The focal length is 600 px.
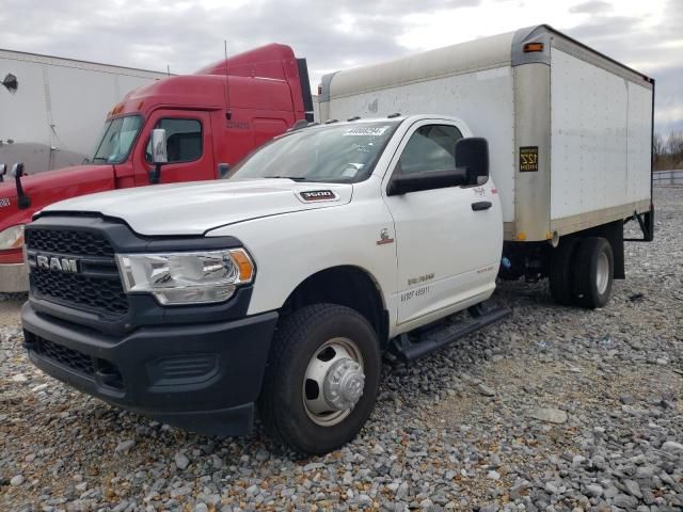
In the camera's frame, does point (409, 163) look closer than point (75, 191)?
Yes

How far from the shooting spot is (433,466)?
3242 millimetres

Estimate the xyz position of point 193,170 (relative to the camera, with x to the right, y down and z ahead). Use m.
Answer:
(-1.90, -1.10, 7.66)

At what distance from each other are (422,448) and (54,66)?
27.3ft

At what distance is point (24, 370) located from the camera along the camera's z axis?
4.99m

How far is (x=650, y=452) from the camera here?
10.7ft

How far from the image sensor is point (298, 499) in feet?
9.65

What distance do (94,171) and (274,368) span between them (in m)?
5.11

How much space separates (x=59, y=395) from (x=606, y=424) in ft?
12.3

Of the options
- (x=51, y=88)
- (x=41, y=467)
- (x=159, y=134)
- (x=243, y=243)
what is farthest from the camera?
(x=51, y=88)

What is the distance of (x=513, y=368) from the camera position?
4.81 meters

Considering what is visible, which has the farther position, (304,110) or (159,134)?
(304,110)

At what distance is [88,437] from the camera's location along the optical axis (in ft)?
12.0

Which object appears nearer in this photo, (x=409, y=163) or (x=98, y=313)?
(x=98, y=313)

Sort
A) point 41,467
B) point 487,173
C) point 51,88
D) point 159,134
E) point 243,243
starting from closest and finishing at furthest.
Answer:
1. point 243,243
2. point 41,467
3. point 487,173
4. point 159,134
5. point 51,88

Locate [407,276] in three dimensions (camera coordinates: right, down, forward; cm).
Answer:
(42, 13, 386)

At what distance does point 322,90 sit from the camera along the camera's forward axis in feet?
22.5

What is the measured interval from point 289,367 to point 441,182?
1653 millimetres

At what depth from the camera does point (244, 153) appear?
8203 mm

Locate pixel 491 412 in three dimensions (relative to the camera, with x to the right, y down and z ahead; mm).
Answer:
(989, 1031, 3934)

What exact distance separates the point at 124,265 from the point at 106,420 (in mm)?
1634

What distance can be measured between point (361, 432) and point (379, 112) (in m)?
3.69

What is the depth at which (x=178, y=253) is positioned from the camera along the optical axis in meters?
2.73
